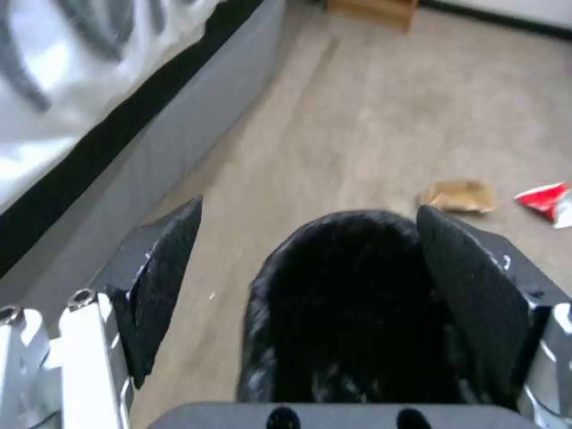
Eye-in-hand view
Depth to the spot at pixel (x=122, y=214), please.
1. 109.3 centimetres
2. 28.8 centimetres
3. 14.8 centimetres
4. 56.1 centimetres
4.
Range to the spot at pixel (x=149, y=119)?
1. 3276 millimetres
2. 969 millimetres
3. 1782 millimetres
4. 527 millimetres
4.
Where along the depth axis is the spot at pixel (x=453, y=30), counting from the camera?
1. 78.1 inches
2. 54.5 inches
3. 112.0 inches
2.
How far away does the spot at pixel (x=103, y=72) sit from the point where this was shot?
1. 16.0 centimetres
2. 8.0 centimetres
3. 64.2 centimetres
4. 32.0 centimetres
4.
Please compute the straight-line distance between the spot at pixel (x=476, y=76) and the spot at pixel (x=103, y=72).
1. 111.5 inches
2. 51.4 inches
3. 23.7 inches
2.
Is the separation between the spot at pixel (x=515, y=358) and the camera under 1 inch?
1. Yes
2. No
2.
